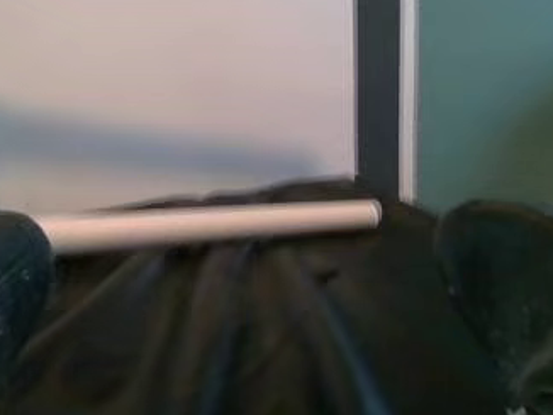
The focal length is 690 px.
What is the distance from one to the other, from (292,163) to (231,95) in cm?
12.2

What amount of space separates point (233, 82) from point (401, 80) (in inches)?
8.99

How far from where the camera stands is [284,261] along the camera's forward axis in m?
0.581

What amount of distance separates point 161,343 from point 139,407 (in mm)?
74

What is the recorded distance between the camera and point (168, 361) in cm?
44.4

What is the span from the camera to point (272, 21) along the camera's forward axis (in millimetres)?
863

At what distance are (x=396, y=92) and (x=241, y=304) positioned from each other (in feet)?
1.654

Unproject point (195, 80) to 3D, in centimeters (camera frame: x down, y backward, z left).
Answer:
(-16.1, -84.9, 10.1)

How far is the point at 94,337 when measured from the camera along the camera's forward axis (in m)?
0.462

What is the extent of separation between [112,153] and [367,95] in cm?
34.2

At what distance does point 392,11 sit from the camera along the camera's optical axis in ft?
2.973

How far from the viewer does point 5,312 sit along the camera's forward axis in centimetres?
8.0

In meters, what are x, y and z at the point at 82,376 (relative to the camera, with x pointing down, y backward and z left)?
(0.104, -0.421, 0.120)

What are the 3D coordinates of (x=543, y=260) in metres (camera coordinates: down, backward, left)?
(0.006, -0.082, -0.030)

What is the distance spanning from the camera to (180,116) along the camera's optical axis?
33.71 inches

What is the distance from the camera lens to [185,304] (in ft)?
1.702

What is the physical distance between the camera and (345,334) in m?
0.470
